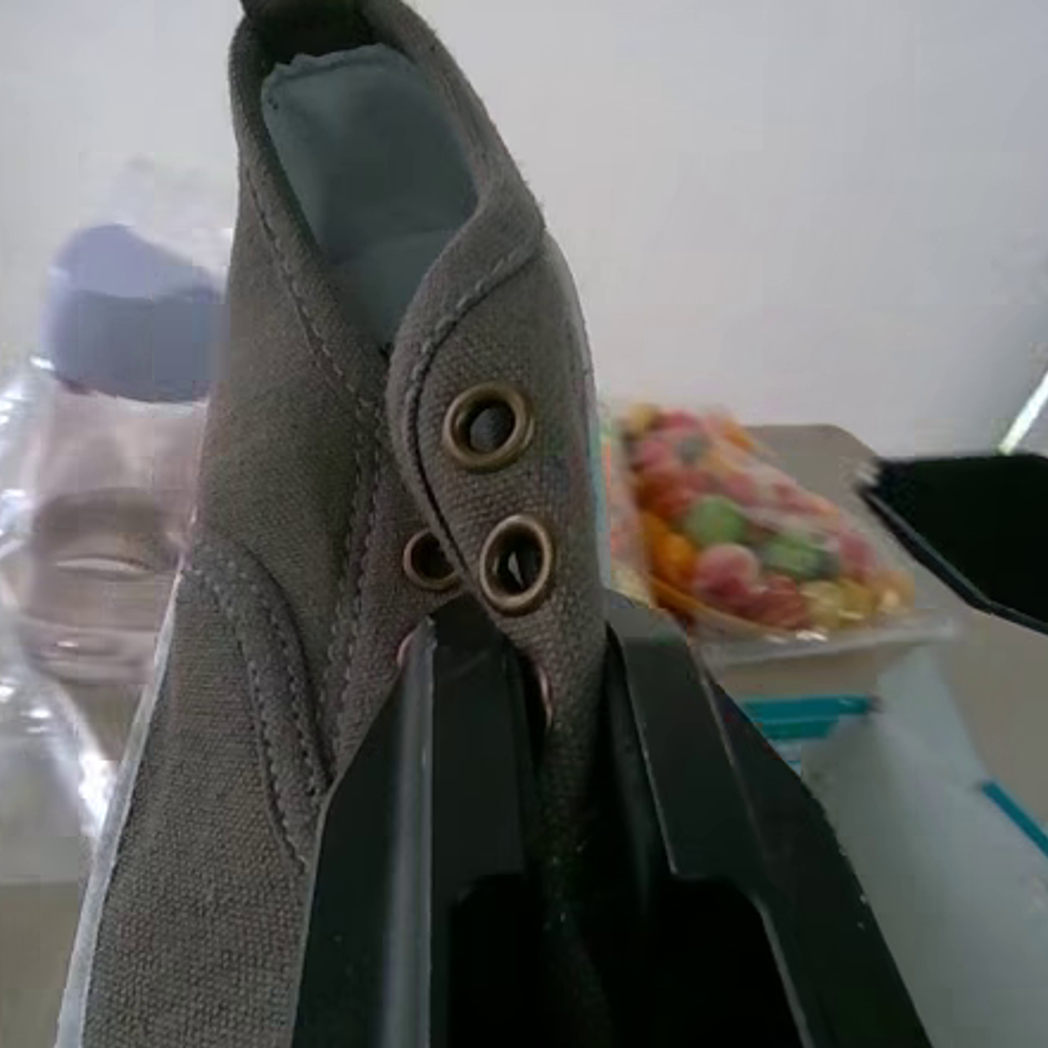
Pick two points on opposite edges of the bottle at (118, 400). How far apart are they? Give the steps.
Real size: about 13.0 cm
Opposite edges: (71, 677), (145, 242)
Apparent size = sqrt((145 - 71)^2 + (677 - 242)^2) = 441 px
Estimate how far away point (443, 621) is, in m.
0.085
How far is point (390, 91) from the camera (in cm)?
11.5
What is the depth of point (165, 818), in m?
0.097
